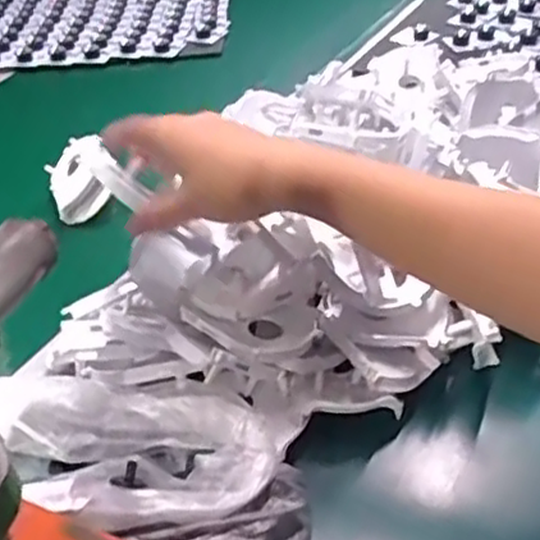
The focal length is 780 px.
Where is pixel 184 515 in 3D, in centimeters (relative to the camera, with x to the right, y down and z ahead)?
(-4.5, 13.0, 41.5)

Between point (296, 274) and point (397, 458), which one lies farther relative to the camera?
point (397, 458)

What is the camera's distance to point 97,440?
0.483m

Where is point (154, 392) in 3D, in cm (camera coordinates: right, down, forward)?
(-7.4, 7.9, 50.2)

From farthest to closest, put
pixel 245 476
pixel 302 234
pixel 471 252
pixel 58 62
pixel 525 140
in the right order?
pixel 58 62 → pixel 525 140 → pixel 302 234 → pixel 245 476 → pixel 471 252

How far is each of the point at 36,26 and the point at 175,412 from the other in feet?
2.328

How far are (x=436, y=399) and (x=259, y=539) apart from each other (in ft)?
0.589

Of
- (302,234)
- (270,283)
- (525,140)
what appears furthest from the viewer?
(525,140)

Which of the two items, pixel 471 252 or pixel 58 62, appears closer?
pixel 471 252

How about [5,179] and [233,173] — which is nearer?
[233,173]

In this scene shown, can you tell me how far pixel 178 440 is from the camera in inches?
19.14

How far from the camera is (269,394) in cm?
51.5

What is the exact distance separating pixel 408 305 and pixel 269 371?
10.0 centimetres

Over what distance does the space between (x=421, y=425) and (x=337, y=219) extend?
0.606 ft

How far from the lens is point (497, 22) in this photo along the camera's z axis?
3.067 ft

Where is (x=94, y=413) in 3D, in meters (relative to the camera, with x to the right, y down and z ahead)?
(-0.110, 0.090, 0.489)

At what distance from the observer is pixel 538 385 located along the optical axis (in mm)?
541

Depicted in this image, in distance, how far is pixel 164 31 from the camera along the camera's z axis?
38.73 inches

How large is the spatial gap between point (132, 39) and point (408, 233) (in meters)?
0.679

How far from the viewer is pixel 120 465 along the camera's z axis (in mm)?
434

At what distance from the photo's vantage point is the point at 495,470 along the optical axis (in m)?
0.552

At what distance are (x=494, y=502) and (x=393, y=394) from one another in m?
0.138

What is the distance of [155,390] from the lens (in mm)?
502
